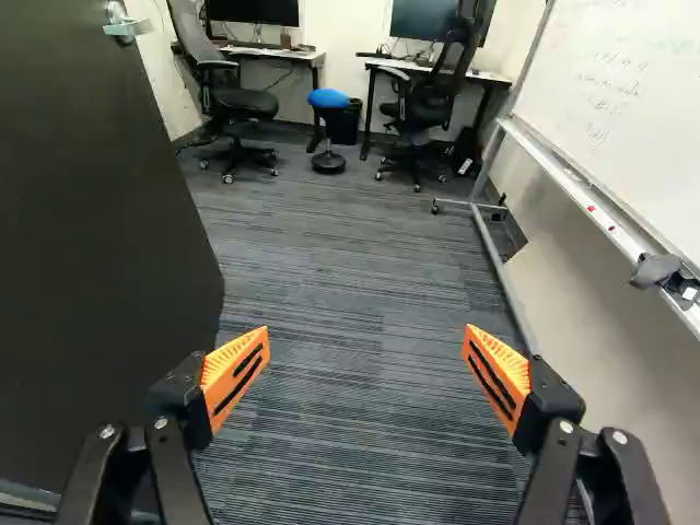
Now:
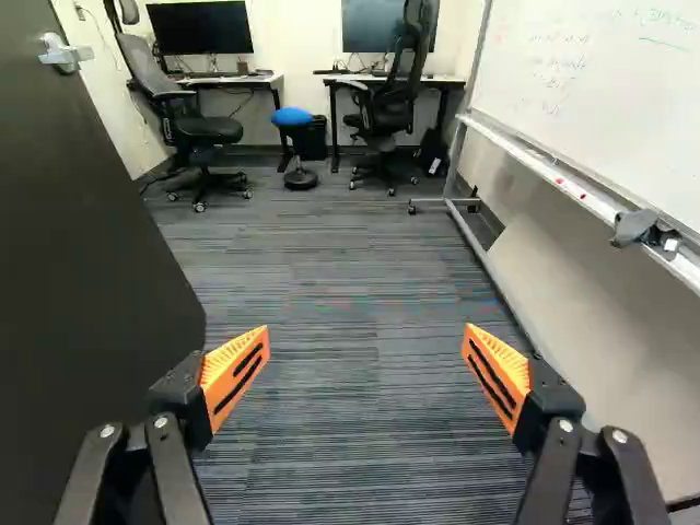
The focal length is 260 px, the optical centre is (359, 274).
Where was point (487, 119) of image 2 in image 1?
[527, 129]
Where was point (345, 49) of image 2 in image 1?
[391, 33]
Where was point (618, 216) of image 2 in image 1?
[642, 255]
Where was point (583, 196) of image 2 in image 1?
[612, 228]
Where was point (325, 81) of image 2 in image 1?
[367, 65]
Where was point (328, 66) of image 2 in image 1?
[372, 48]
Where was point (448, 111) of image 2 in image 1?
[489, 110]
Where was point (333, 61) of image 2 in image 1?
[377, 44]
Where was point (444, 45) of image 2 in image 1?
[496, 39]
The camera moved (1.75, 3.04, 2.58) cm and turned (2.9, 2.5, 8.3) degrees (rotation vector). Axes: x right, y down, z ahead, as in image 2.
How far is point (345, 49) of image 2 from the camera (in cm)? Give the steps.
Match in image 1: (391, 33)
Lens distortion: small
With the camera's turn undone = (391, 33) rotated by (-2.9, -2.5, -8.3) degrees = (346, 56)
Parallax in y = 56 - 49 = 7 px, too small to triangulate
Estimated depth: about 230.5 cm
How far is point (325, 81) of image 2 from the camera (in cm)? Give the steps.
Match in image 1: (367, 65)
Lens distortion: small
With the camera's turn undone = (367, 65) rotated by (-2.9, -2.5, -8.3) degrees = (327, 87)
Parallax in y = 87 - 81 = 6 px, too small to triangulate
Estimated depth: about 211.9 cm
